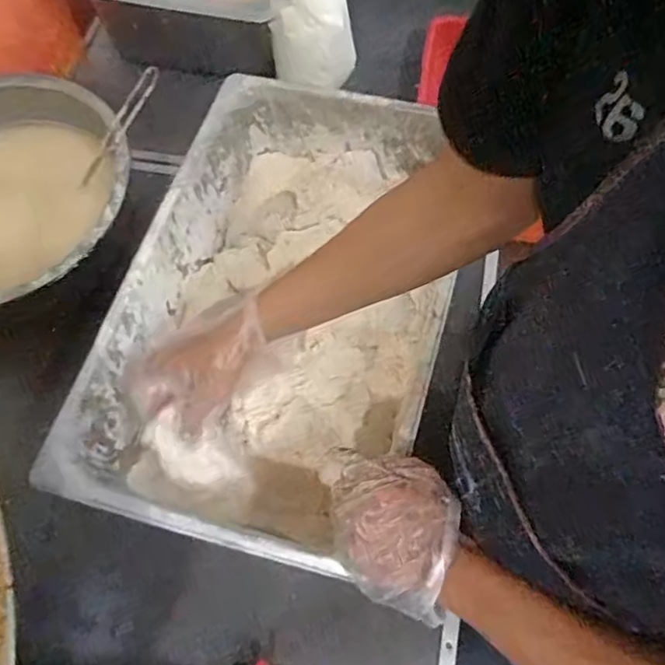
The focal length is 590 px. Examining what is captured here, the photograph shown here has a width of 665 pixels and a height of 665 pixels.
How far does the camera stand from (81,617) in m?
0.593

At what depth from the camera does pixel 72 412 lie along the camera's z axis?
0.559 meters

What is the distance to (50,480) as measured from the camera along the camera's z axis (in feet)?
1.716

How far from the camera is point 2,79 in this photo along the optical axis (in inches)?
30.63

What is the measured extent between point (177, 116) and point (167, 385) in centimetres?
64.3

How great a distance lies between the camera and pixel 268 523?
647 mm

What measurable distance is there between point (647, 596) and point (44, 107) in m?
0.850

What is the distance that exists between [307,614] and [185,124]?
821mm

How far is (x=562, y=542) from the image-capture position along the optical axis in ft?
1.187

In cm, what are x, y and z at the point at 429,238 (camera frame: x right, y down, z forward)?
(7.7, -7.4, 46.5)

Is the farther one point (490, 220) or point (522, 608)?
point (490, 220)

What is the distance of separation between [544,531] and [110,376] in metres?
0.432

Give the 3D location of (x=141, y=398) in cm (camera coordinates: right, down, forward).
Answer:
(-18.0, 6.3, 55.4)

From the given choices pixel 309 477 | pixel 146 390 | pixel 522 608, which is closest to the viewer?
pixel 522 608

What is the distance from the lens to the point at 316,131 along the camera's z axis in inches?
30.21

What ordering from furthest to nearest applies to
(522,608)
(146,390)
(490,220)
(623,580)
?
(146,390)
(490,220)
(522,608)
(623,580)

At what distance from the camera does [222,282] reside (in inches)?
28.41

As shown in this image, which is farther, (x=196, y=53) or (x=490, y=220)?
(x=196, y=53)

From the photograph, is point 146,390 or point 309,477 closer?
point 146,390

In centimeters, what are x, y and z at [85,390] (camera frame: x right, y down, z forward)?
(-23.9, 5.6, 57.2)

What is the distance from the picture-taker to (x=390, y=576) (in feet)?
1.478

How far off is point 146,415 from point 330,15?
596mm

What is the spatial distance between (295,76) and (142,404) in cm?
52.7
